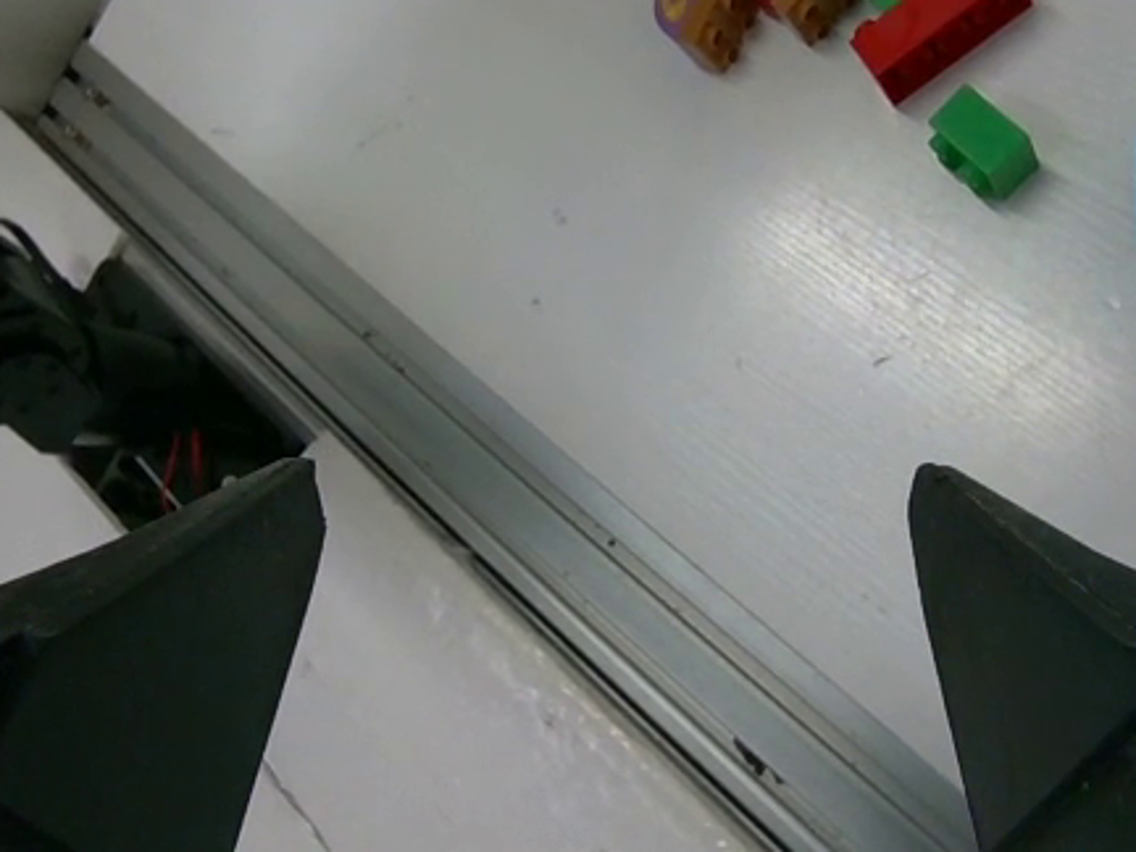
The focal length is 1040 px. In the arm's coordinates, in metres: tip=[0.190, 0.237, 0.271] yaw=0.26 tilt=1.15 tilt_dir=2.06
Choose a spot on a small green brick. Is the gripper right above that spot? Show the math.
Small green brick: pixel (982, 145)
Spot straight below the gripper: (967, 548)
Gap right in the picture ≈ 0.021 m
Gap up in the picture ≈ 0.136 m
Picture right, in the arm's axes = (cos(yaw), sin(yaw)) = (cos(0.26), sin(0.26)) = (0.966, 0.257)
Picture up, in the arm's axes = (-sin(yaw), cos(yaw)) = (-0.257, 0.966)
Move = gap right × picture right + gap up × picture up = 0.021 × (0.966, 0.257) + 0.136 × (-0.257, 0.966) = (-0.015, 0.137) m
Target = tip + move = (0.190, 0.237) + (-0.015, 0.137) = (0.175, 0.374) m
Length of the move = √((-0.015)² + 0.137²) = 0.138 m
Lined up (within 0.02 m)? 0.138 ≥ 0.02, so no
